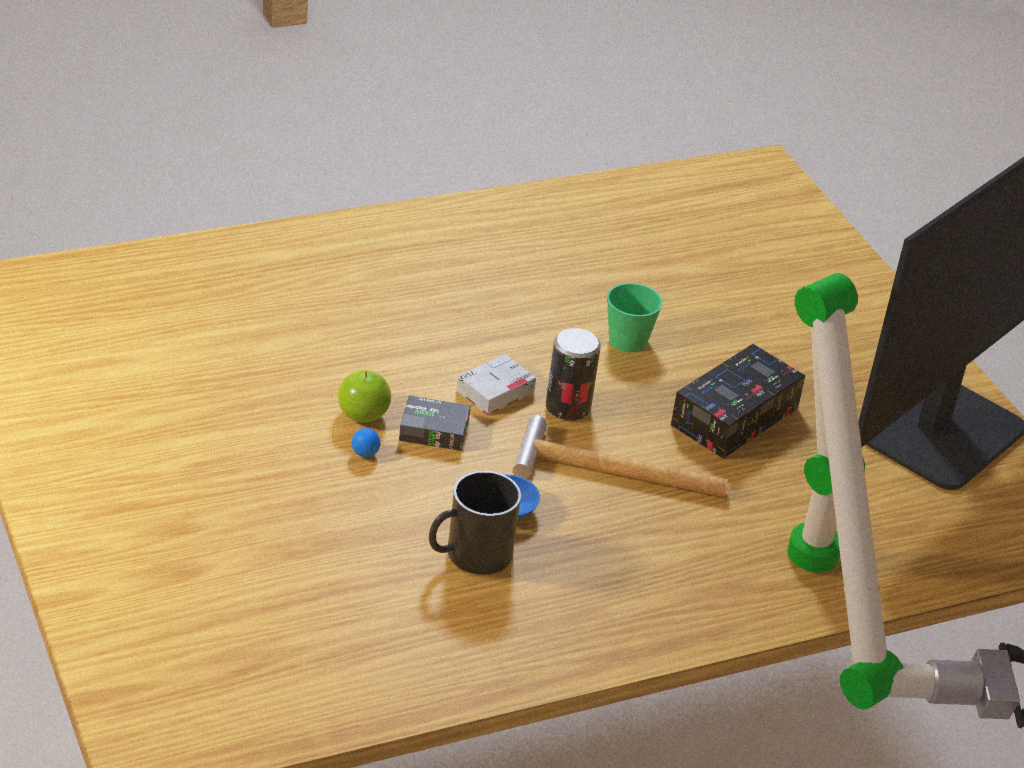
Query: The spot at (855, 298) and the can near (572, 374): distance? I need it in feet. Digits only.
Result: 1.6
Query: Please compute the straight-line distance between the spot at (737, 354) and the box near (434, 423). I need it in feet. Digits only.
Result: 1.5
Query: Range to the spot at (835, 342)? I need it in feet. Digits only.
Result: 8.9
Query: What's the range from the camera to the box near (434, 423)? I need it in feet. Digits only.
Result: 9.9
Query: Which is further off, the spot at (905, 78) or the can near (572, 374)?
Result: spot at (905, 78)
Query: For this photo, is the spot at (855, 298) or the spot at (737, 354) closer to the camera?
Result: spot at (855, 298)
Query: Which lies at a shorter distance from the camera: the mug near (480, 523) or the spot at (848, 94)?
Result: mug near (480, 523)
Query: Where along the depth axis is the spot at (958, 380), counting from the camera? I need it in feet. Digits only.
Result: 10.3
